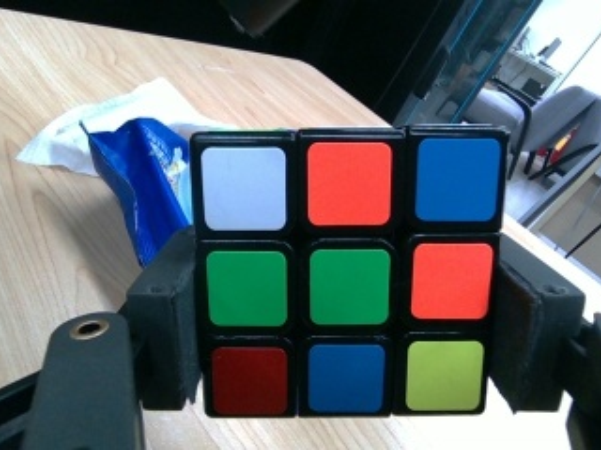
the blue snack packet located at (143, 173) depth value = 19.7 cm
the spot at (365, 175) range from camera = 7.6 cm
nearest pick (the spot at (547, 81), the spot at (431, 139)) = The spot at (431, 139)
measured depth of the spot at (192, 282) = 7.8 cm
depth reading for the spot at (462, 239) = 7.8 cm
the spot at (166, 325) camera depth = 6.9 cm
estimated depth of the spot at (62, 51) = 35.5 cm
